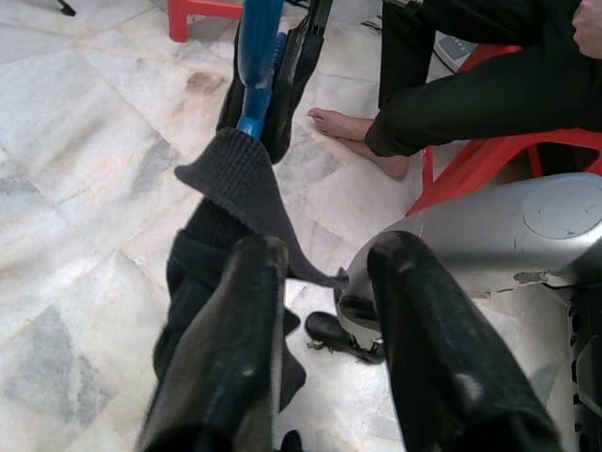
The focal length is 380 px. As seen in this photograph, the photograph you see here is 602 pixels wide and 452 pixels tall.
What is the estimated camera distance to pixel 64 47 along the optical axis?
3.552ft

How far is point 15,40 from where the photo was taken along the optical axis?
107.3 cm

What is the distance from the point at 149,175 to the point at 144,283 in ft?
0.911

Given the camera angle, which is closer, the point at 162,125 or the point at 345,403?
the point at 345,403

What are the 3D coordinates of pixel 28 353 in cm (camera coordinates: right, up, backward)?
(-54.6, -25.0, -75.4)

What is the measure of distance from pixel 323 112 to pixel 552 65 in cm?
61.7

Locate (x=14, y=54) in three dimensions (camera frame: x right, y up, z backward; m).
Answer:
(-0.801, 0.480, -1.053)

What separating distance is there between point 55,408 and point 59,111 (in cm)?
72.1

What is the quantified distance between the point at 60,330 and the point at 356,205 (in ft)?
2.361

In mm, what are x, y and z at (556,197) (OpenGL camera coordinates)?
(182, 22, -272)

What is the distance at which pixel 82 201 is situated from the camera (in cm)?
89.9

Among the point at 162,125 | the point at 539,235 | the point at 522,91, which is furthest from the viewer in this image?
the point at 162,125

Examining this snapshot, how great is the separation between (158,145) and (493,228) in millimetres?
893

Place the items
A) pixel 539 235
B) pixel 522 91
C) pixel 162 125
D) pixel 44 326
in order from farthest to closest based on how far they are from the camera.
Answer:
pixel 162 125 → pixel 44 326 → pixel 522 91 → pixel 539 235

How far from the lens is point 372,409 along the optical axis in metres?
0.779

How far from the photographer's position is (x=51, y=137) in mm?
958

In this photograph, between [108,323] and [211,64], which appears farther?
[211,64]

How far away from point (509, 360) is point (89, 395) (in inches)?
33.96

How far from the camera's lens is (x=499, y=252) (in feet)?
0.943

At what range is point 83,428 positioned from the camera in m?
0.711

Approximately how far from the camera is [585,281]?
0.259 metres

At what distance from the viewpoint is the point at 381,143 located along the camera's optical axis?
752 mm
